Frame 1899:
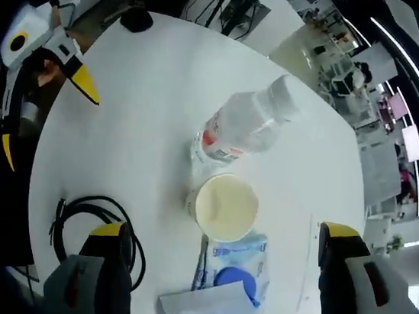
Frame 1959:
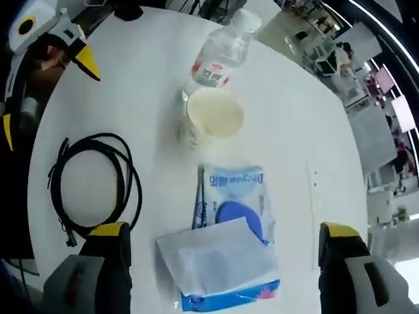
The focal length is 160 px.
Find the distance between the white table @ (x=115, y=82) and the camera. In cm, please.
22.3
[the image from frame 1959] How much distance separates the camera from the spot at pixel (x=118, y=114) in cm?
21.4
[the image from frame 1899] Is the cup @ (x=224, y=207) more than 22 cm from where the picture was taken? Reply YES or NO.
NO
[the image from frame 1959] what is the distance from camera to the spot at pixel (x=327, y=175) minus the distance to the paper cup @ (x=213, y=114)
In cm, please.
18.4
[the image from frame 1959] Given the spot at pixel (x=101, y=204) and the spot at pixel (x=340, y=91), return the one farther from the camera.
spot at pixel (x=340, y=91)
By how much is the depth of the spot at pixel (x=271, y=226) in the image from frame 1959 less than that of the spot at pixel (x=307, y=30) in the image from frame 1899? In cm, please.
272.8
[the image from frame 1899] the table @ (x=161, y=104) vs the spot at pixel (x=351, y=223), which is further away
spot at pixel (x=351, y=223)
